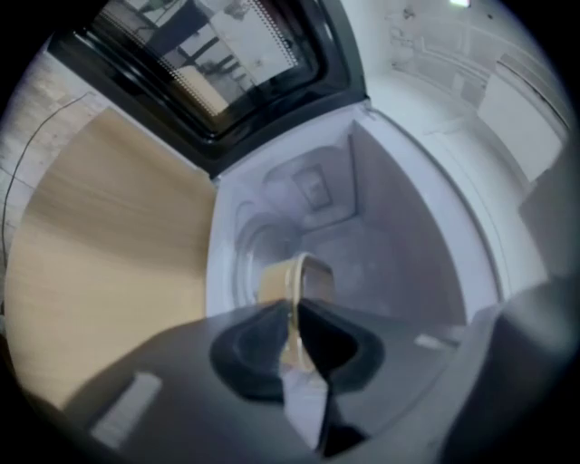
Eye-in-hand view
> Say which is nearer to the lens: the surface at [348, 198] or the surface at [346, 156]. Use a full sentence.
Depth-wise, of the surface at [348, 198] and the surface at [346, 156], the nearer is the surface at [346, 156].
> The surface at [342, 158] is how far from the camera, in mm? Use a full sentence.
The camera is separated from the surface at [342, 158] by 170mm.
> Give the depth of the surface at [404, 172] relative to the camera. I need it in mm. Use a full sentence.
Seen from the camera, the surface at [404, 172] lies at a depth of 81mm.
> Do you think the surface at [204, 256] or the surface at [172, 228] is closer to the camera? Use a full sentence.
Between the surface at [204, 256] and the surface at [172, 228], the one that comes first in depth is the surface at [172, 228].
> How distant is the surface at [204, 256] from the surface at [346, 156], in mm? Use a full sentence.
The Euclidean distance from the surface at [346, 156] to the surface at [204, 256] measures 228mm.
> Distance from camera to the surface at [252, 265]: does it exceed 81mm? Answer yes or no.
Yes.
